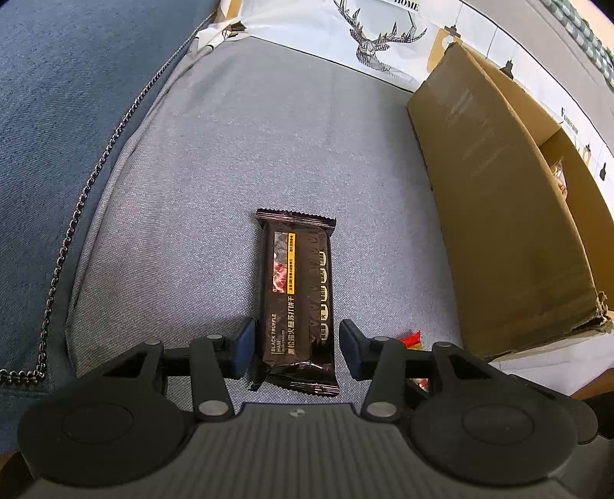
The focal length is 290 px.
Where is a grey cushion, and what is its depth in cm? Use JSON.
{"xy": [238, 154], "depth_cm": 22.4}
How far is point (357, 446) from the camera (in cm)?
4.8
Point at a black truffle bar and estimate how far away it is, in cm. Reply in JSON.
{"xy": [297, 296], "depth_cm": 16.7}
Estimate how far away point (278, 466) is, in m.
0.043
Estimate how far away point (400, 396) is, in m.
0.064
